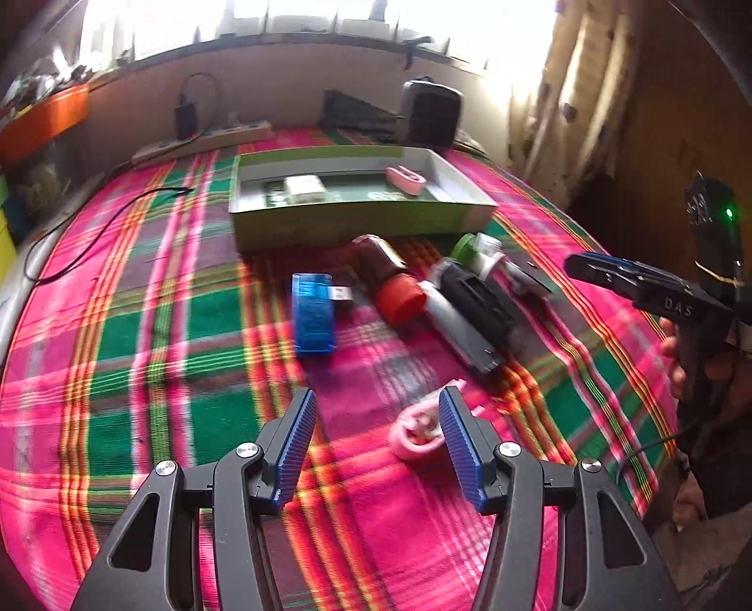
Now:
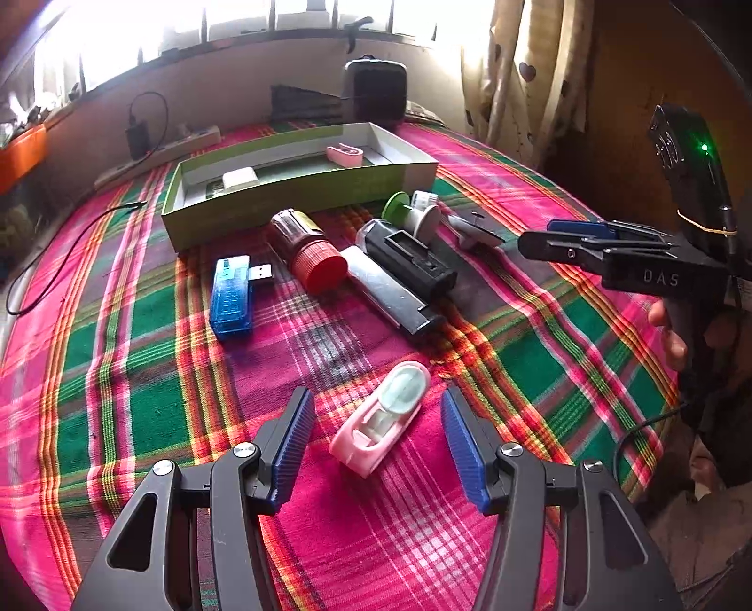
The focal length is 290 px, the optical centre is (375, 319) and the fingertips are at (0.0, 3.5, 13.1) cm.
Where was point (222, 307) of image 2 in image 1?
[306, 325]
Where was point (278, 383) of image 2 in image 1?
[362, 409]
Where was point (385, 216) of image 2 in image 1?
[455, 256]
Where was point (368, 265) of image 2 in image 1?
[443, 303]
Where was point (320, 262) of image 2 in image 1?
[409, 296]
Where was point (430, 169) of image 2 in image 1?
[489, 212]
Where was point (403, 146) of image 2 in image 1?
[464, 183]
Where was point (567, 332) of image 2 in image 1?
[594, 380]
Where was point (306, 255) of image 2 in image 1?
[394, 286]
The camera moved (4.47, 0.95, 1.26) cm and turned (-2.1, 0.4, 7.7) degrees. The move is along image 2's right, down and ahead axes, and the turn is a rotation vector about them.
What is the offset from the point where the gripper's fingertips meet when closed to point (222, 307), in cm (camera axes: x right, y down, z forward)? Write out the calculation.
In image 1: (306, 325)
Lens distortion: too large to triangulate
Depth by eye ~ 13.9 cm
Right of the camera ~ -8.1 cm
Down from the camera ~ -0.6 cm
From the fingertips = (right, down, depth) - fingertips = (-8.1, -0.6, 13.9) - (0.0, 3.5, 13.1) = (-8.1, -4.1, 0.8) cm
Would closing now pinch that exact spot? no
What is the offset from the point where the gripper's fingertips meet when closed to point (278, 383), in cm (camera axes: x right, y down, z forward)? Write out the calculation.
In image 1: (362, 409)
Lens distortion: small
Corrected for the turn = (362, 409) rotated by (2.1, -0.4, -7.7) degrees = (371, 399)
Disparity in x = 371 - 278 = 93 px
Pixels from centre = 371 - 375 = -4 px
Depth = (focal length * move right - pixels from centre * move ahead) / disparity = (290 * 4.47 - (-4) * 1.26) / 93 = (1296.3 - (-5.04)) / 93 = 1301.34 / 93 = 14.0 cm
Right of the camera ~ -5.0 cm
Down from the camera ~ 3.3 cm
From the fingertips = (right, down, depth) - fingertips = (-5.0, 3.3, 14.0) - (0.0, 3.5, 13.1) = (-5.0, -0.2, 0.9) cm
Would closing now pinch that exact spot? maybe
